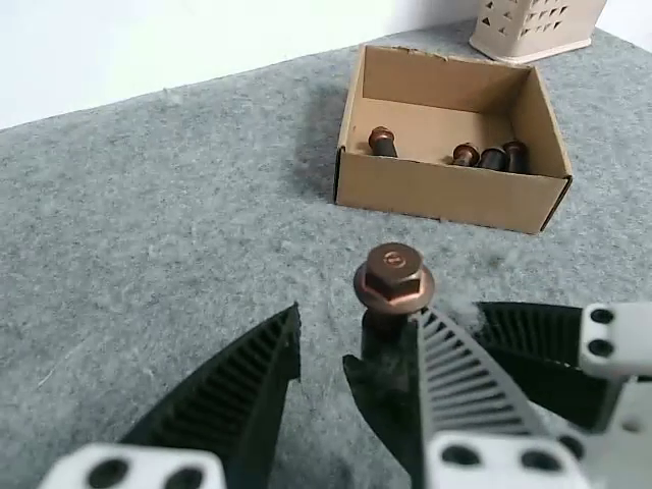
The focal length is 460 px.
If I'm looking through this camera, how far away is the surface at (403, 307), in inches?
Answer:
4.8 in
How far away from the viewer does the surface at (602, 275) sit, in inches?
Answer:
12.7 in
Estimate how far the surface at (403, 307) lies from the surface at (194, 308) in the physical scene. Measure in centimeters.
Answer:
19.3 cm
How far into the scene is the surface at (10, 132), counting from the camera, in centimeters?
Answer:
39.6 cm
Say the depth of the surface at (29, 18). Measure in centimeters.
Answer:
37.4 cm
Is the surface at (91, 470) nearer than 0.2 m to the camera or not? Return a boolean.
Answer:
true
